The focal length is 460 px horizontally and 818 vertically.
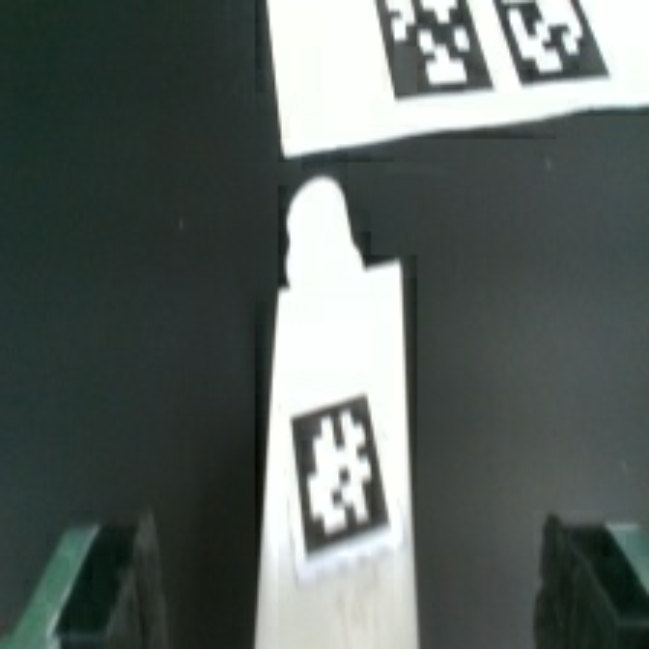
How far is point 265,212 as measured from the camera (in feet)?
0.59

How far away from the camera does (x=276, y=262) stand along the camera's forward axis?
6.75 inches

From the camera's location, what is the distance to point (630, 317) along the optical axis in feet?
0.57

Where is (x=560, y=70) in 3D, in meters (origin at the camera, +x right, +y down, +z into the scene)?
(0.111, -0.067, 0.220)

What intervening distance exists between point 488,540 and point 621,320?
0.259 feet

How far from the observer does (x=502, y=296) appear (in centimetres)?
17.3

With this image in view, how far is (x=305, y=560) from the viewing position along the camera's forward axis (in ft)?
0.33

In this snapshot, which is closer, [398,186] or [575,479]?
[575,479]

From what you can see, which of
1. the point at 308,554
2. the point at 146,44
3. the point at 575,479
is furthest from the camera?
the point at 146,44

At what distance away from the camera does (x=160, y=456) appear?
144mm

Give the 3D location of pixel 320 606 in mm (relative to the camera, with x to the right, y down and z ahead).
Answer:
(-2, 35, 98)

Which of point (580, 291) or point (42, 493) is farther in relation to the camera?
point (580, 291)

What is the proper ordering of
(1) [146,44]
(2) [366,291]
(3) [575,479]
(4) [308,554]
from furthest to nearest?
(1) [146,44] > (3) [575,479] > (2) [366,291] > (4) [308,554]

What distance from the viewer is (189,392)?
15.2 cm

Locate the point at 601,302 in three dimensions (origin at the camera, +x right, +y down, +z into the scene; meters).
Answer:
(0.104, -0.004, 0.176)

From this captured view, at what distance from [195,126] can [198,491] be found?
9.2cm

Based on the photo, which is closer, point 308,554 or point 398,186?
point 308,554

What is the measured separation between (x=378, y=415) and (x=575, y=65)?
0.17 m

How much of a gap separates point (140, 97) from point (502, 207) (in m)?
0.15

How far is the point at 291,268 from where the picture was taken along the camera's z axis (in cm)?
14.1

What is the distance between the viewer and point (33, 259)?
0.539 ft

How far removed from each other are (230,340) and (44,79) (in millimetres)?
111

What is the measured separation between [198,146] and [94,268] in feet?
0.16
